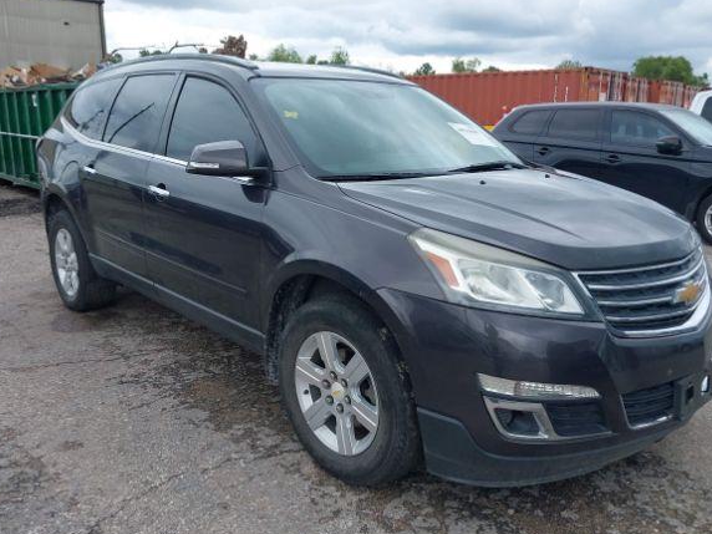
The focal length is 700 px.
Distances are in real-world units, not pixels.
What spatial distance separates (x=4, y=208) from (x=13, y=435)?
29.3 ft

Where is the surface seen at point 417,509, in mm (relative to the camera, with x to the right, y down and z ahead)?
(239, 943, 2726)

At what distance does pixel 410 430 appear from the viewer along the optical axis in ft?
8.39

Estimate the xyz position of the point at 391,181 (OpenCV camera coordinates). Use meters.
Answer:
(0.16, -0.38, 3.11)

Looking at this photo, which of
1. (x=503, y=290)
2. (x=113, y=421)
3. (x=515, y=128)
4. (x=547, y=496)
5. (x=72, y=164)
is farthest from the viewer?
(x=515, y=128)

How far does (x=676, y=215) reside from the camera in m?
3.10

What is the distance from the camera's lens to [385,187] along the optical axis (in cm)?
297

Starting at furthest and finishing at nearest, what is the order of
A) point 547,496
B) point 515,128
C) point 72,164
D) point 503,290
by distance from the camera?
1. point 515,128
2. point 72,164
3. point 547,496
4. point 503,290

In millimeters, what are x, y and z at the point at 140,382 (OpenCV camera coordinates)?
(-1214, 651, 3953)

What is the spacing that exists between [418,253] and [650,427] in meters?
1.03

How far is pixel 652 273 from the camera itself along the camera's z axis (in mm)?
2570

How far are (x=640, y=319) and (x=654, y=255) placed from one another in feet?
0.93

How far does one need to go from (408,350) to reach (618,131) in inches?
285

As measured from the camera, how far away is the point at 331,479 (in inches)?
115

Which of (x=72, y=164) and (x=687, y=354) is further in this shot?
(x=72, y=164)

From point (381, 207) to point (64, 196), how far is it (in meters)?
3.11

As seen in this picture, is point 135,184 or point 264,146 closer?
point 264,146

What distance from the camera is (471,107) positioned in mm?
17969

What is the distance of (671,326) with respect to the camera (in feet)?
8.36

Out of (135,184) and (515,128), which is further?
(515,128)

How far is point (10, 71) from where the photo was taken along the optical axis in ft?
51.0

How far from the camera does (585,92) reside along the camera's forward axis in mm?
15506

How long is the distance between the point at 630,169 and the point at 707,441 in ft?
19.3
